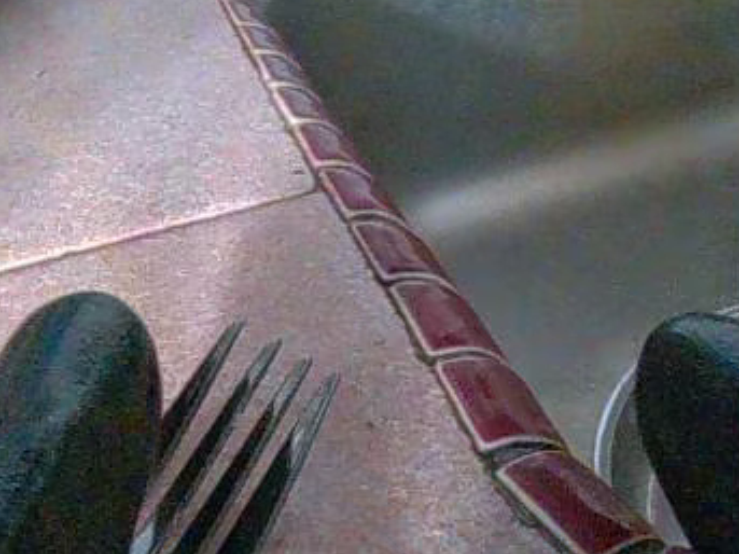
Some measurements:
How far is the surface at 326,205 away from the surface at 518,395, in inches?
2.5
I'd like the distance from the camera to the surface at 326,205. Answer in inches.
6.8
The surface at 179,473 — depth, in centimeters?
12.1
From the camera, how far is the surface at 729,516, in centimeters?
8.4
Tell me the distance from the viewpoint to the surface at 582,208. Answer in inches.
15.1
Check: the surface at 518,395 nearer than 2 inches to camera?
No
